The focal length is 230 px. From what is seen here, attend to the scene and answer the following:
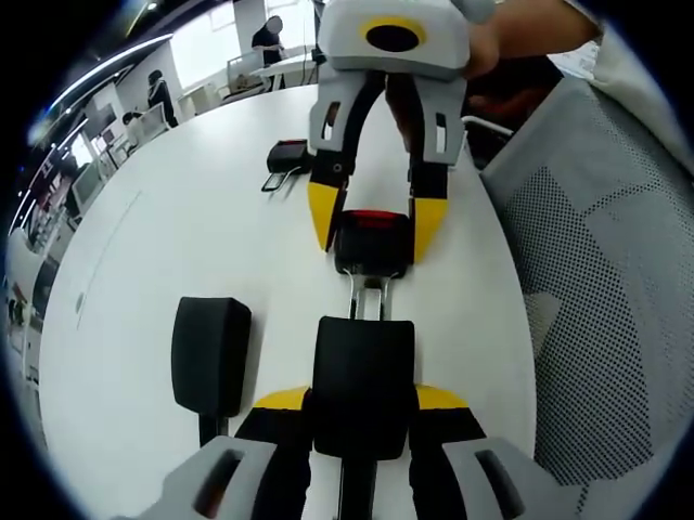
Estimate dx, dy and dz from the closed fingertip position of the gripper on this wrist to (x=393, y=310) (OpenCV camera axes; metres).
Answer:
(0.020, -0.036, 0.033)

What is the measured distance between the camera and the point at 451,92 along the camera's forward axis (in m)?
0.099

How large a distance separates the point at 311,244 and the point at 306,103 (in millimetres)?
373

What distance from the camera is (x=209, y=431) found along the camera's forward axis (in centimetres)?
10.1

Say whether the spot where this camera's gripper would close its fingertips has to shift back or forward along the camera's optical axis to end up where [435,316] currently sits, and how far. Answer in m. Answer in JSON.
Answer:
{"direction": "forward", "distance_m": 0.030}

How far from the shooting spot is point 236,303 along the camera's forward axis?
0.421ft

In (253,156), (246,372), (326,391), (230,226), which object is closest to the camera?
(326,391)

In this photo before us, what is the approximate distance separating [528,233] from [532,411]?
0.522 ft

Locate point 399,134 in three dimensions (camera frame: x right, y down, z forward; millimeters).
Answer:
(57, -191, 264)

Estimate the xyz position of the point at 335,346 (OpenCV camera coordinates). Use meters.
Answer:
(-0.011, 0.034, 0.107)

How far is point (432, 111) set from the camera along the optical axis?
108 mm

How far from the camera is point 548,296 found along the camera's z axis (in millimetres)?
142

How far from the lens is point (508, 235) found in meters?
0.203

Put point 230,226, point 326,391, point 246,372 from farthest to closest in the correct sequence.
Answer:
point 230,226 > point 246,372 > point 326,391

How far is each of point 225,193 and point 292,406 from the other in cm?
23.3

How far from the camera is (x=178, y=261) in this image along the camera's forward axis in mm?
173

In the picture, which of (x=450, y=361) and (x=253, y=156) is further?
(x=253, y=156)

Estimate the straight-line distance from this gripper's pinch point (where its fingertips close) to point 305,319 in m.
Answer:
0.058

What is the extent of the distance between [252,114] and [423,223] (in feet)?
1.497

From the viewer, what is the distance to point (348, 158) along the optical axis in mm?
133

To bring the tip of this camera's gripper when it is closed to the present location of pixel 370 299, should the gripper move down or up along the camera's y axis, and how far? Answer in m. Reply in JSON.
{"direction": "up", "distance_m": 0.043}

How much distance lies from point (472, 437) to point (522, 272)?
0.179m

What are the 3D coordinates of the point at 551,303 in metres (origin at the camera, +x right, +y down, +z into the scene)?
(0.157, 0.022, 0.137)

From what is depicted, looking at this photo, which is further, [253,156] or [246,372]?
[253,156]

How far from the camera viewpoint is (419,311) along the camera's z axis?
14.7cm

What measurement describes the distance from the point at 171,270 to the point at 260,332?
124mm
